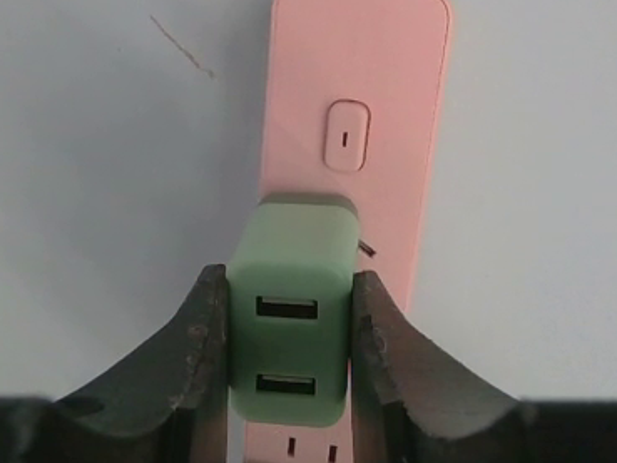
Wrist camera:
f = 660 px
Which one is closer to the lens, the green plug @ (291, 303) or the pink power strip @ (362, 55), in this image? It looks like the green plug is nearer.
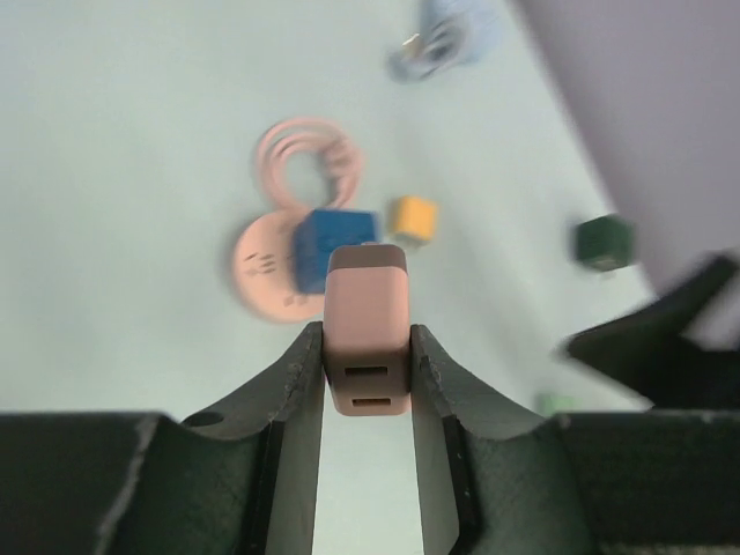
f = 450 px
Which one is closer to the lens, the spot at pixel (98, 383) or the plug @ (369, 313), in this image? It looks like the plug @ (369, 313) is nearer.
